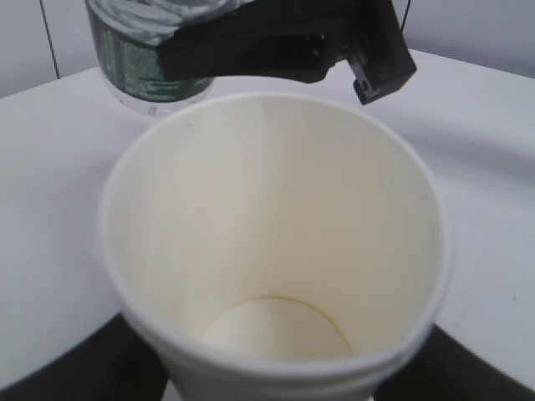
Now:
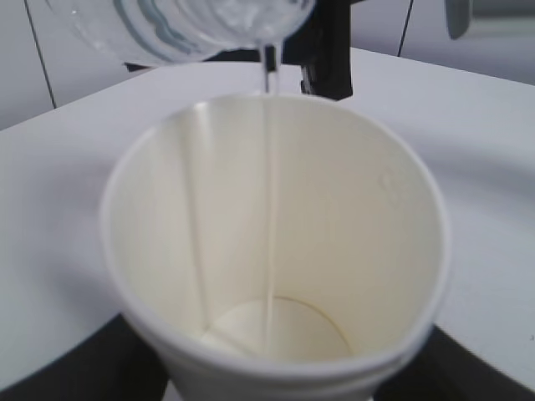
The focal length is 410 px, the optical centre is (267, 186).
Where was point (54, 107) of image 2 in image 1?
[57, 77]
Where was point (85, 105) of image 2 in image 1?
[89, 77]
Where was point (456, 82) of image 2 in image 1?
[462, 74]
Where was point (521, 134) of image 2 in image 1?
[524, 126]
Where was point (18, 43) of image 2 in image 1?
[24, 10]
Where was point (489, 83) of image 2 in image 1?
[494, 77]
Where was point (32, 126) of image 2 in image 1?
[35, 95]
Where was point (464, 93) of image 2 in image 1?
[469, 85]
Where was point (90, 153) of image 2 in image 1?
[93, 123]
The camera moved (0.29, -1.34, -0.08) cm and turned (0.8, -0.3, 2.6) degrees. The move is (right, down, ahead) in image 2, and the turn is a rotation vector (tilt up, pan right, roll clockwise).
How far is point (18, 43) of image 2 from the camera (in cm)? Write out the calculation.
Match in image 1: (24, 10)
Lens distortion: small
With the camera's turn undone = (24, 10) rotated by (-0.8, 0.3, -2.6) degrees = (21, 28)
Disparity in y = 28 - 43 = -15 px
Pixels from centre = 28 - 186 = -158 px
Depth = (focal length * move down - pixels from centre * move ahead) / disparity = (410 * (-1.34) - (-158) * (-0.08)) / (-15) = (-549.4 - 12.64) / (-15) = -562.04 / (-15) = 37.5 cm
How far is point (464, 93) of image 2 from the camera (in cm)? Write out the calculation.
Match in image 1: (469, 85)
Lens distortion: small
With the camera's turn undone = (469, 85) rotated by (-0.8, 0.3, -2.6) degrees = (466, 82)
Disparity in y = 82 - 93 = -11 px
Pixels from centre = 82 - 186 = -104 px
Depth = (focal length * move down - pixels from centre * move ahead) / disparity = (410 * (-1.34) - (-104) * (-0.08)) / (-11) = (-549.4 - 8.32) / (-11) = -557.72 / (-11) = 50.7 cm
